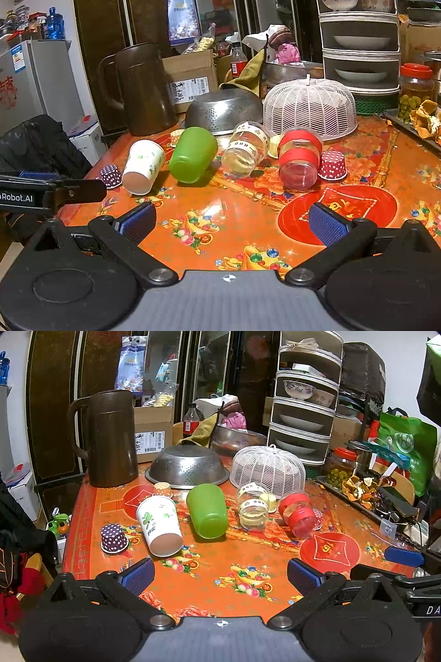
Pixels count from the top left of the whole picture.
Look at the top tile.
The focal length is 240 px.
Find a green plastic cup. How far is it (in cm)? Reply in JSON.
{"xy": [193, 154], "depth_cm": 38.3}
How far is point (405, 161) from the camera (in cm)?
35.1
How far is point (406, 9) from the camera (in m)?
0.719
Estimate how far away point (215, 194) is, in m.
0.368
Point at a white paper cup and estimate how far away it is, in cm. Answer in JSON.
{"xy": [143, 166], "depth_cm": 37.3}
